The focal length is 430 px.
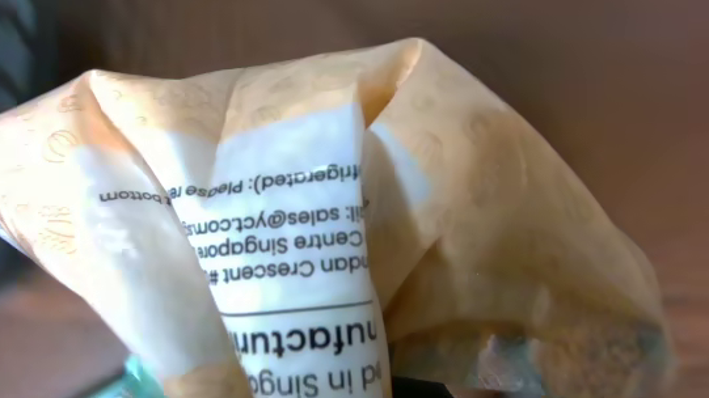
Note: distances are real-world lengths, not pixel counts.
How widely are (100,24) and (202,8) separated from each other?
71 millimetres

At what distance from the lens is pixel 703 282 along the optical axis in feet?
0.873

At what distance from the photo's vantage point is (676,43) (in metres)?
0.285

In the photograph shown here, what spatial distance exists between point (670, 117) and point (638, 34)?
0.060 meters

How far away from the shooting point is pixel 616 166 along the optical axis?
27.5 cm

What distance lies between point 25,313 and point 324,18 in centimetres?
26.8

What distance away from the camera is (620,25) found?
0.287 metres

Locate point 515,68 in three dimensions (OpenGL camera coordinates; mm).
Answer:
(108, 87, -282)

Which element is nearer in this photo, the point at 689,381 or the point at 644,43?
the point at 689,381

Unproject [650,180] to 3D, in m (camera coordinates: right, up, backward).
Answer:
(0.191, 0.012, -0.274)

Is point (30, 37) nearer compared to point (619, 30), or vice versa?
point (30, 37)

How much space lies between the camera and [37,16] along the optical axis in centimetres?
26.3

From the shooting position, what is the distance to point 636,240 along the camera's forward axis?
26.8cm

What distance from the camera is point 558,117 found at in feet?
0.914

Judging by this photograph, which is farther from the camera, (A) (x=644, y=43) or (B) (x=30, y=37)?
(A) (x=644, y=43)

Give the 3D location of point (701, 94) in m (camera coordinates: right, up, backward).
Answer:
(0.231, 0.069, -0.281)

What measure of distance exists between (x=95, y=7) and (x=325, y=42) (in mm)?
162

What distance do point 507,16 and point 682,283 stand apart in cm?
20.4

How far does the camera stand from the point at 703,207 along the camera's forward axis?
0.891 feet

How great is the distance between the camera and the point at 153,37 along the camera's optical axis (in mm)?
283

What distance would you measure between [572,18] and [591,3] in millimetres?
19
